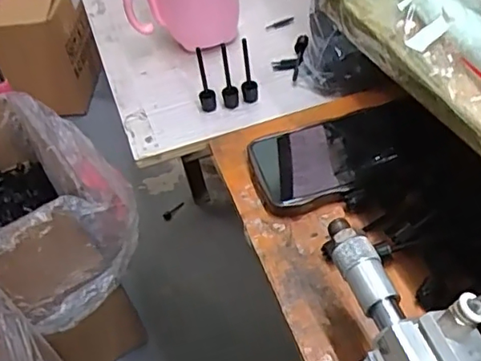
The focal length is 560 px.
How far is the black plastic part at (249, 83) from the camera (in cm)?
50.4
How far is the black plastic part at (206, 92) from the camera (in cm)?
50.1
